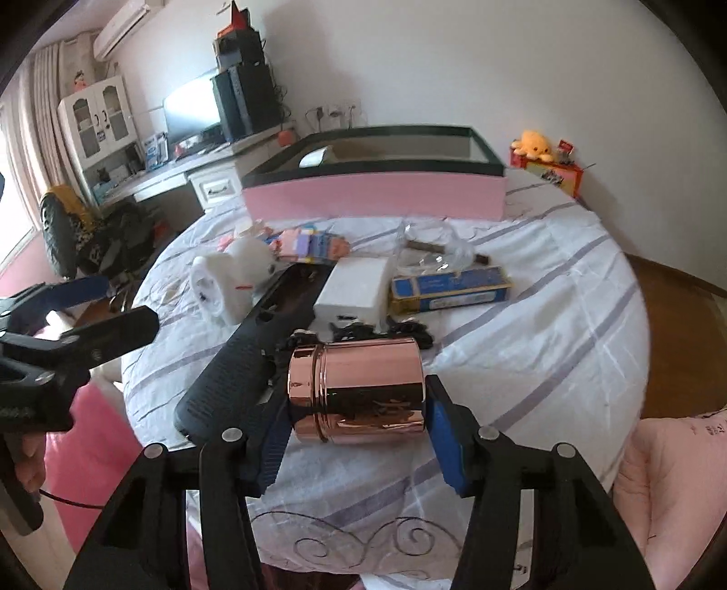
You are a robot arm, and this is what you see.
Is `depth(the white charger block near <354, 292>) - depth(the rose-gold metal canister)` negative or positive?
positive
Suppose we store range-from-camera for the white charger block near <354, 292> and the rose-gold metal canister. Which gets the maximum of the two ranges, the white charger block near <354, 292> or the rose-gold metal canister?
the white charger block
